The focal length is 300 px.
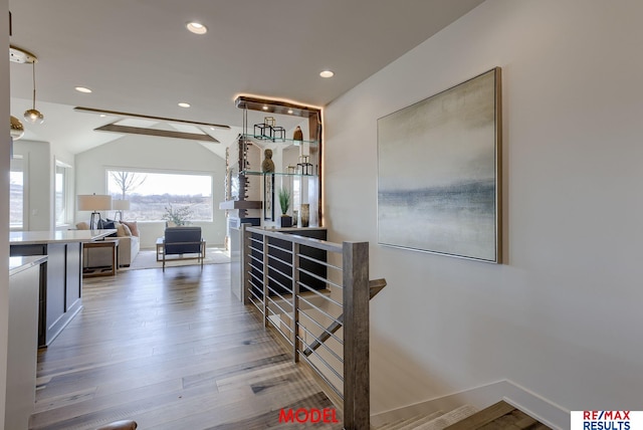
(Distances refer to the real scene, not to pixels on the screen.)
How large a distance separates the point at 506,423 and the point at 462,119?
1796mm

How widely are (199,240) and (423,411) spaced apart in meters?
5.07

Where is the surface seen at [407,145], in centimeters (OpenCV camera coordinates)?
(71, -58, 247)

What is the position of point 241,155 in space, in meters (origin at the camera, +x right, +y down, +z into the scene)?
(-1.08, -0.81, 4.05)

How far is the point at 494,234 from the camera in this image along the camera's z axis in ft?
5.93

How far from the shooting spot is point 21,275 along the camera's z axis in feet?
4.80

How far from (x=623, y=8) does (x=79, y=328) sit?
4.48 m

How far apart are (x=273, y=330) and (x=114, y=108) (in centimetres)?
351

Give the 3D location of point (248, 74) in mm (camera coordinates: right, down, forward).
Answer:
(-715, -1376, 2930)

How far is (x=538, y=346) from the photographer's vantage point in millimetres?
1627

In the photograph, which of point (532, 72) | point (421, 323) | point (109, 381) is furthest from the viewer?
point (421, 323)

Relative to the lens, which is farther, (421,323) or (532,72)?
(421,323)

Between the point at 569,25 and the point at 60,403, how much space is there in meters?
3.47

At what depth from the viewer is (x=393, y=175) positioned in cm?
263

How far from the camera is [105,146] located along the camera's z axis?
859 cm

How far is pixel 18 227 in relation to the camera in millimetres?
6203

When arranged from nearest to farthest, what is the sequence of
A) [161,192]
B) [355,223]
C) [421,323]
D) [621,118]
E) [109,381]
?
1. [621,118]
2. [109,381]
3. [421,323]
4. [355,223]
5. [161,192]

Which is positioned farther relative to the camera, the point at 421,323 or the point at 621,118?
the point at 421,323

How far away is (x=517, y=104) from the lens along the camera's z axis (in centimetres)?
172

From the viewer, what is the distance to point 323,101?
3.73 m

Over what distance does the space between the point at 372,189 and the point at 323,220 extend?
1099 millimetres

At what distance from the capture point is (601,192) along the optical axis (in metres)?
1.38

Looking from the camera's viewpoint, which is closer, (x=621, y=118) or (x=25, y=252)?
(x=621, y=118)
